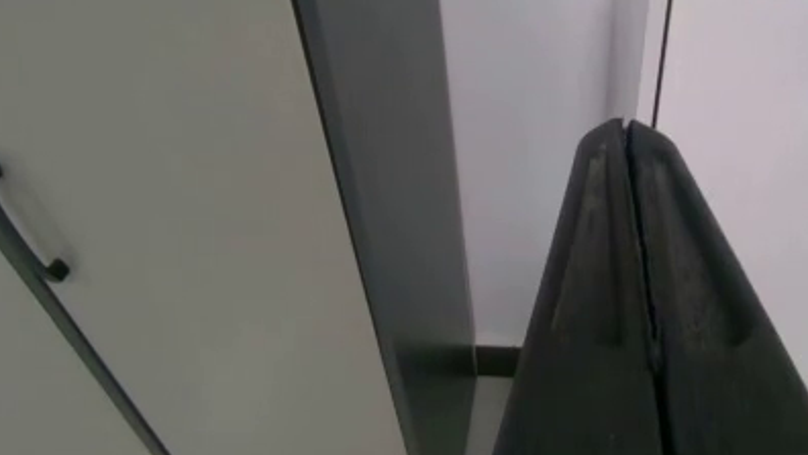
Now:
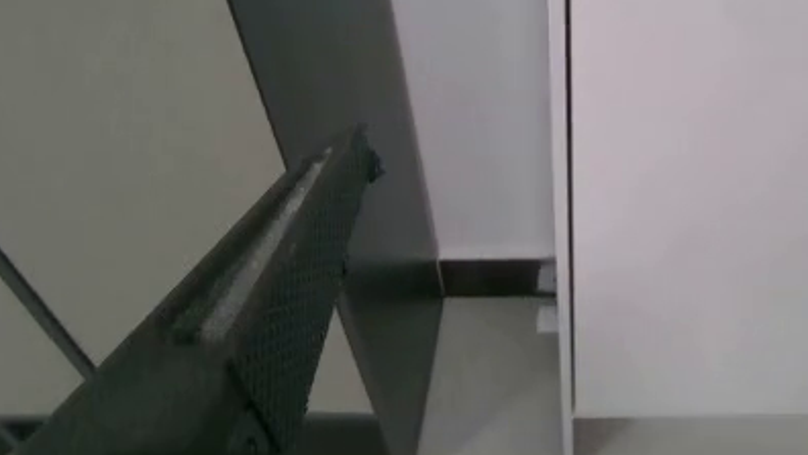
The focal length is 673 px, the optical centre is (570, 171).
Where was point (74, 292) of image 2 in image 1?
[172, 411]
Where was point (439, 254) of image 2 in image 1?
[476, 338]
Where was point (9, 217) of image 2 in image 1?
[128, 356]
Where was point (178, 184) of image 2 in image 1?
[280, 342]
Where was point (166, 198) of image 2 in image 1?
[268, 351]
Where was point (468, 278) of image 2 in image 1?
[500, 362]
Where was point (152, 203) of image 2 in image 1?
[254, 353]
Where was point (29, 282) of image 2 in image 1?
[134, 402]
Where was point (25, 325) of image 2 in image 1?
[123, 431]
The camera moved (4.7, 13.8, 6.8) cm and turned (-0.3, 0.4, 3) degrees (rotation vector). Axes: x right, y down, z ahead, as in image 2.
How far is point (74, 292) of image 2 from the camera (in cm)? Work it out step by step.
In image 1: (172, 411)
Lens distortion: small
Corrected for the turn = (172, 411) rotated by (0.3, -0.4, -3) degrees = (179, 429)
Shift in y = 429 - 292 = 137 px
Pixels from centre = 429 - 171 = 258 px
Depth = (focal length × move down - pixels from centre × move ahead) / shift = (673 × 13.8 - 258 × 6.8) / 137 = (9287.4 - 1754.4) / 137 = 7533 / 137 = 55.0 cm
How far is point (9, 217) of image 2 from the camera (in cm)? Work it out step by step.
In image 1: (128, 356)
Lens distortion: small
Corrected for the turn = (128, 356) rotated by (0.3, -0.4, -3) degrees = (132, 376)
Shift in y = 376 - 217 = 159 px
Pixels from centre = 376 - 171 = 205 px
Depth = (focal length × move down - pixels from centre × move ahead) / shift = (673 × 13.8 - 205 × 6.8) / 159 = (9287.4 - 1394) / 159 = 7893.4 / 159 = 49.6 cm
